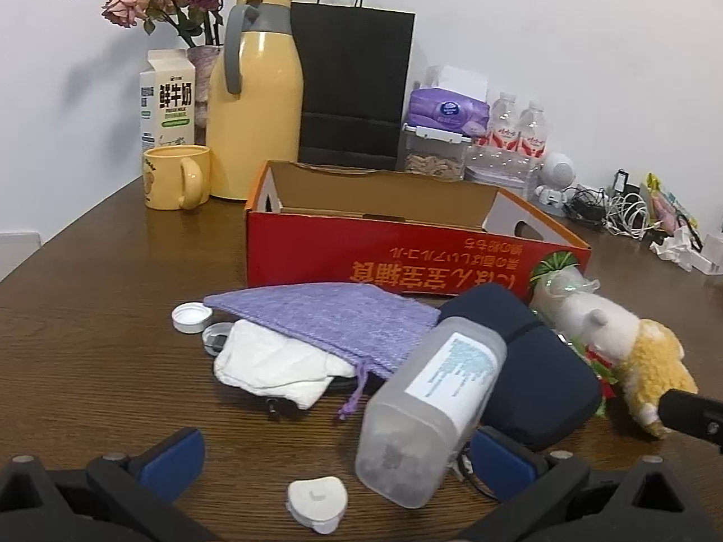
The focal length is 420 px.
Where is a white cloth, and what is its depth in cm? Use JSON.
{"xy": [261, 361], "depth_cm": 22.2}
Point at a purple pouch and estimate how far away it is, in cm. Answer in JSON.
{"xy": [436, 108], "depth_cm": 60.8}
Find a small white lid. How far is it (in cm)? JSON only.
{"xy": [193, 315], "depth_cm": 29.5}
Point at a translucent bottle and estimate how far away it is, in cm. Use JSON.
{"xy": [423, 414], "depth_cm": 15.9}
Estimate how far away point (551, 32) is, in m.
0.619
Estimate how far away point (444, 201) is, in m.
0.544
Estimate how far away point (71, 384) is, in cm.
22.9
